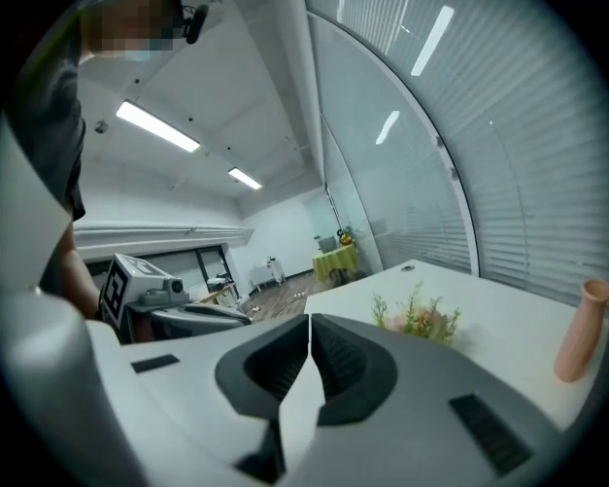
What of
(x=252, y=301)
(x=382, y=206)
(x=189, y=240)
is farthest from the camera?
(x=252, y=301)

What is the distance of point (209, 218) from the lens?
3159 mm

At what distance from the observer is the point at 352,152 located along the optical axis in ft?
3.42

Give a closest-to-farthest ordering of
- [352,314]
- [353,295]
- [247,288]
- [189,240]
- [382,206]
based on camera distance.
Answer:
[352,314], [353,295], [382,206], [189,240], [247,288]

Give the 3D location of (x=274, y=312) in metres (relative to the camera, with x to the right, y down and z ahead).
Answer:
(-0.528, 1.207, 2.398)

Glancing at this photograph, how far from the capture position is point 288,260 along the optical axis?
4279mm

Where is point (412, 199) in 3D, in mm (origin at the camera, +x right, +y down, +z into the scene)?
(495, -200, 565)

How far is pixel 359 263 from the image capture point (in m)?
2.61

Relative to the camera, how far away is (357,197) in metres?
1.36

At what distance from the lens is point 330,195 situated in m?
3.50

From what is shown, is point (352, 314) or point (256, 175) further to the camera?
point (256, 175)

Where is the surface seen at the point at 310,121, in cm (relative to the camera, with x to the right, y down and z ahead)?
(8.6, -193.3, 192.5)

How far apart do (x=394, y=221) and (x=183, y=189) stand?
382.7cm

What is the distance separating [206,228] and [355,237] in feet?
9.43

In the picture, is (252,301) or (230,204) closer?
(252,301)

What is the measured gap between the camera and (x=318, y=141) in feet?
6.66

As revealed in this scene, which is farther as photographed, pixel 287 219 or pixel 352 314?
pixel 287 219

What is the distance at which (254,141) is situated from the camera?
8.310 ft

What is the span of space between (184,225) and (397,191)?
9.945ft

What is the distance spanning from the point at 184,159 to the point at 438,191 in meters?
3.41

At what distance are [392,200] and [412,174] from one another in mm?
266

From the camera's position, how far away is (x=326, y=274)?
7.502 feet

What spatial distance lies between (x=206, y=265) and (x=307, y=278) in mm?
2560
